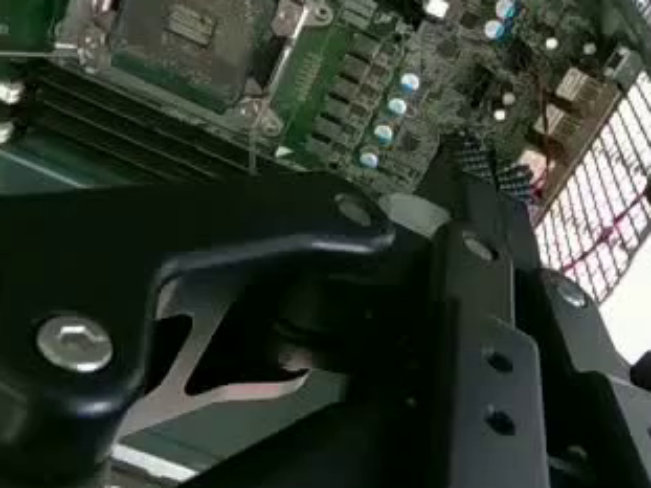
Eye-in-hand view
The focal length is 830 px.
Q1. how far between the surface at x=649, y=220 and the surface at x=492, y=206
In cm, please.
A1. Somewhere around 9.8 centimetres.

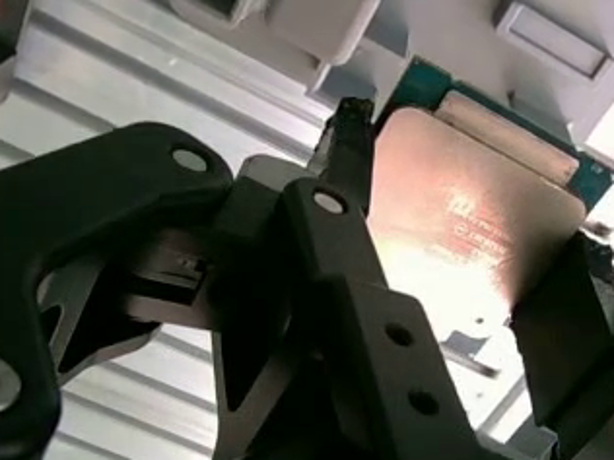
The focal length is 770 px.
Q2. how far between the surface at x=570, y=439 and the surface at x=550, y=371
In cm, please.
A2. Somewhere around 1.6 centimetres.

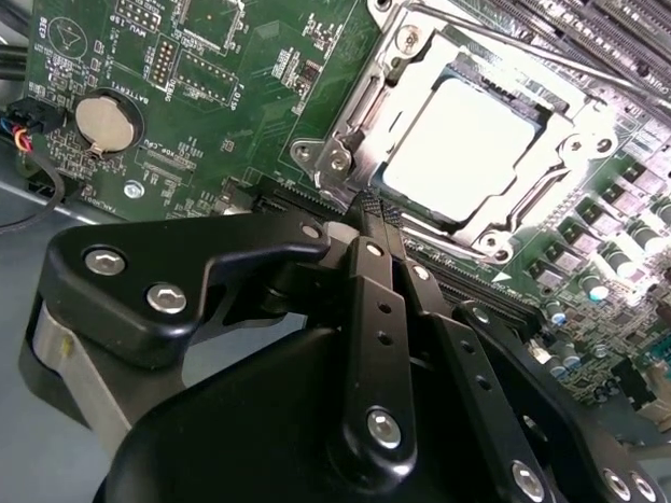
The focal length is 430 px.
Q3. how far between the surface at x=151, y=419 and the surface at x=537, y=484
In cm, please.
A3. Somewhere around 5.8 centimetres.

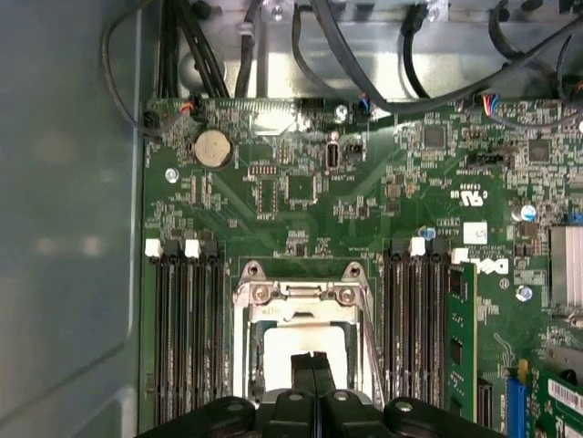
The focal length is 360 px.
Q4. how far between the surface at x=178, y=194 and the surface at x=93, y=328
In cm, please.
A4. Somewhere around 8.0 centimetres.

